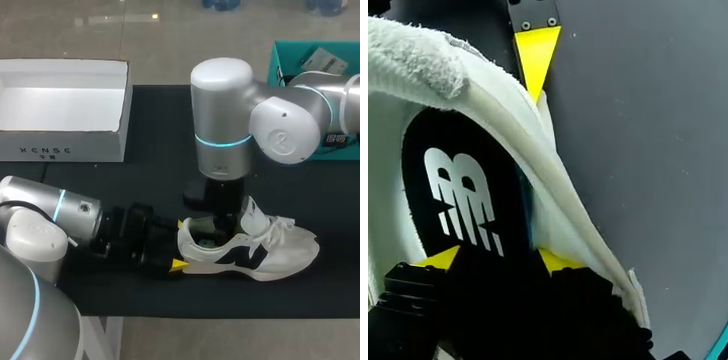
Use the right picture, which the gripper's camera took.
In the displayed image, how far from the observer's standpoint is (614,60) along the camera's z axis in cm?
11.9

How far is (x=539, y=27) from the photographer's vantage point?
0.243 feet

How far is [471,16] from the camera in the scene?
109mm

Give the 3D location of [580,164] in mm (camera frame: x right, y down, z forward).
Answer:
(19, -9, 129)

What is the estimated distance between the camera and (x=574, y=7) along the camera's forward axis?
11.2 cm

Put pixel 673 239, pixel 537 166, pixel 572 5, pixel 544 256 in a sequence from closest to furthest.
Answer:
pixel 537 166
pixel 544 256
pixel 572 5
pixel 673 239

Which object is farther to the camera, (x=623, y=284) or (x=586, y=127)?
(x=586, y=127)

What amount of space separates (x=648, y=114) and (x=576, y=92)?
0.051 meters

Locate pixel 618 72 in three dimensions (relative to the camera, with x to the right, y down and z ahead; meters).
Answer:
(0.048, -0.067, 0.120)

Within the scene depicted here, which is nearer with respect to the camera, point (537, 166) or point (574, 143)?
point (537, 166)

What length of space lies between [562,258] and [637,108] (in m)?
0.100

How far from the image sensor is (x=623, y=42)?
0.383 ft

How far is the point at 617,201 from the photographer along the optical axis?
134 millimetres

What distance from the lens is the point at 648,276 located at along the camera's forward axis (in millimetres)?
145

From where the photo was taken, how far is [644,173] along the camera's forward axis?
13.1 cm

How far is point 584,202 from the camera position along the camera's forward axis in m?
0.134

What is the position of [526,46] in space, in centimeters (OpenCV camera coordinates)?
(-0.7, -5.6, 7.8)

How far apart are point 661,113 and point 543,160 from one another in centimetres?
10.8

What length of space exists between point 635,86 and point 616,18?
5.2cm

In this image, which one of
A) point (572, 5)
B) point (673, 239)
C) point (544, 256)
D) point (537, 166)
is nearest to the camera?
point (537, 166)

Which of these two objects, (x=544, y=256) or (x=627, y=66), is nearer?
(x=544, y=256)

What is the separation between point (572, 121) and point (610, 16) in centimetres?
8.4

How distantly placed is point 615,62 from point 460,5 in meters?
0.115
